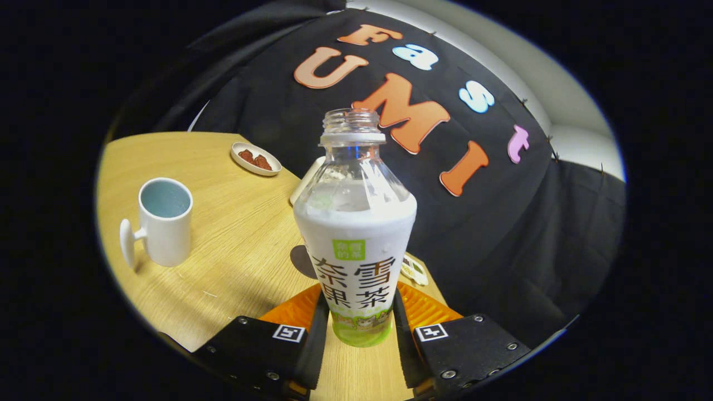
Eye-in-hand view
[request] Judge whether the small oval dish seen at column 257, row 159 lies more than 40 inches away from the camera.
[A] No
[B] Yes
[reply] [A] No
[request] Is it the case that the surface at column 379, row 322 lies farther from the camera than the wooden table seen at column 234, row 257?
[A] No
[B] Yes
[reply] [A] No
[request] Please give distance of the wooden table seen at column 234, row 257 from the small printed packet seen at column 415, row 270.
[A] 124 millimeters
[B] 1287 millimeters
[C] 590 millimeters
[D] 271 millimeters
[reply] [C] 590 millimeters
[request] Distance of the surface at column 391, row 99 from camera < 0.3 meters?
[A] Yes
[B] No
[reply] [B] No
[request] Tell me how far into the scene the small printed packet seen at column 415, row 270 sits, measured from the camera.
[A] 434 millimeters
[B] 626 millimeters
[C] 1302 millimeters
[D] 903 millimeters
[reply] [B] 626 millimeters
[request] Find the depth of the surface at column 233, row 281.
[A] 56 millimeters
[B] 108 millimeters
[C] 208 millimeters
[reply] [C] 208 millimeters
